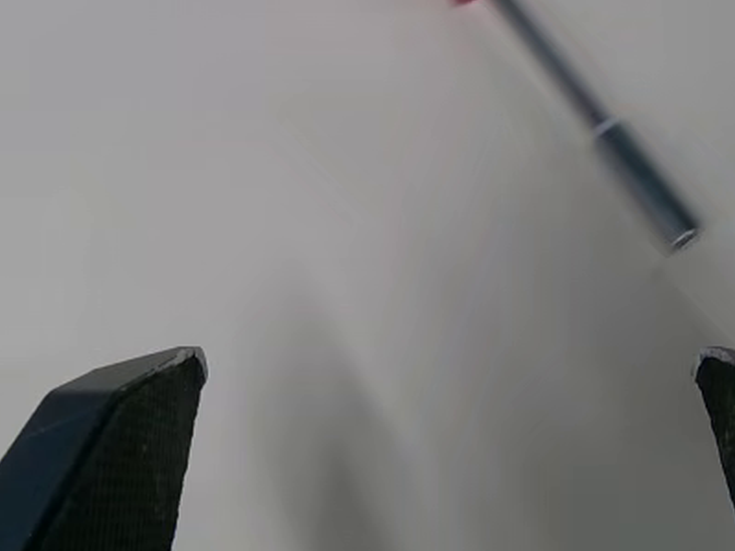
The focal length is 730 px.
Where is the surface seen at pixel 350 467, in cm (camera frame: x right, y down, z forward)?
(-0.3, 3.9, 14.7)

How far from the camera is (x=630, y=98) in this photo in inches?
7.01

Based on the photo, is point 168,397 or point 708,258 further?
point 708,258

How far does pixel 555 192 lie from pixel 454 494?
0.239 feet

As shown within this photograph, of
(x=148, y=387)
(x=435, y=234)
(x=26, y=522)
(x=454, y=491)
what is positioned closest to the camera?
(x=26, y=522)

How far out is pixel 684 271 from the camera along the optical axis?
6.23 inches

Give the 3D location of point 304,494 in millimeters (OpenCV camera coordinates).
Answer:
(-12, 44, 144)

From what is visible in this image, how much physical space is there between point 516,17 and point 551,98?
0.084 ft

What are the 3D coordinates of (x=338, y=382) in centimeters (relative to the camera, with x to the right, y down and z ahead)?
(-0.6, 2.3, 15.4)

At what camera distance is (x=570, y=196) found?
168 mm

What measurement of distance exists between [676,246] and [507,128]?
0.159ft

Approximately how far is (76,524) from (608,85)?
16.1 cm

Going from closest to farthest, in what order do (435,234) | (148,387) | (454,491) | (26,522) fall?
(26,522)
(148,387)
(454,491)
(435,234)

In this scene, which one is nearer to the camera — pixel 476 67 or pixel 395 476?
pixel 395 476

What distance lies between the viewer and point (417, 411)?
150mm

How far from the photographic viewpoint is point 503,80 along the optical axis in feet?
0.600

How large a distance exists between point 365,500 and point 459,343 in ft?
0.126

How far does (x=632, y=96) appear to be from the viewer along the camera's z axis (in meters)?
0.178

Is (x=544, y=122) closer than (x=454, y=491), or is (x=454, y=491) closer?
(x=454, y=491)

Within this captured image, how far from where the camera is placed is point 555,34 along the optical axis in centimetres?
18.8

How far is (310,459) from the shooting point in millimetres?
147

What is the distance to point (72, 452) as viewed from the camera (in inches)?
2.54

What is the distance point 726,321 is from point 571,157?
51 mm
